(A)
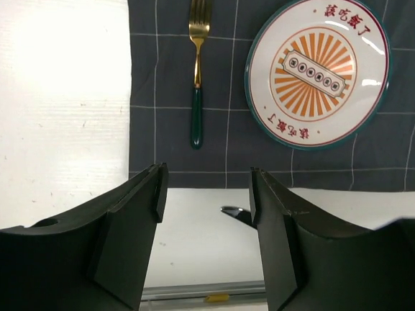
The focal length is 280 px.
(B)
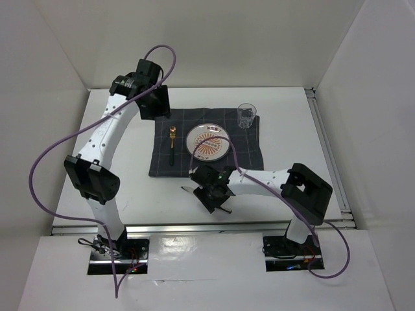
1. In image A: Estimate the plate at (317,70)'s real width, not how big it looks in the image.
0.20 metres
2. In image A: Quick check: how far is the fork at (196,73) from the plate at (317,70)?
0.16 metres
